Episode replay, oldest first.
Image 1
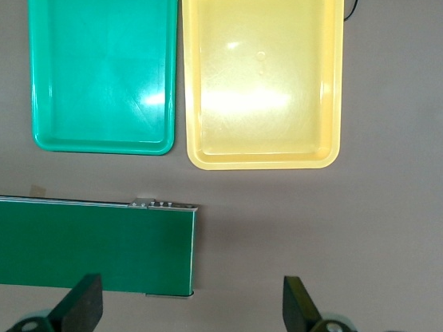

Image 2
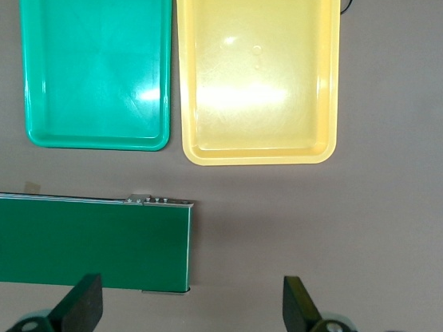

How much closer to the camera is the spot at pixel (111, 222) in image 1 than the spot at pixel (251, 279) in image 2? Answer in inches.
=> 3.0 inches
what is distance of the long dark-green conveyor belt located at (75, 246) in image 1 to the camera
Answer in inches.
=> 20.4 inches
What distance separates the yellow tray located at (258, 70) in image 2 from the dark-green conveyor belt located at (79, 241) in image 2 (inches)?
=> 16.8 inches
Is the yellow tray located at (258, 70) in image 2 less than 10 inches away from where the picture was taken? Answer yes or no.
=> no
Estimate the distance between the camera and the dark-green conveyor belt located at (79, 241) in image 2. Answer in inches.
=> 20.2 inches
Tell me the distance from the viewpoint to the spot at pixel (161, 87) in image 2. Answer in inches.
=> 21.4 inches
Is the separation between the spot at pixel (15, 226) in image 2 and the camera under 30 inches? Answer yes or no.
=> yes
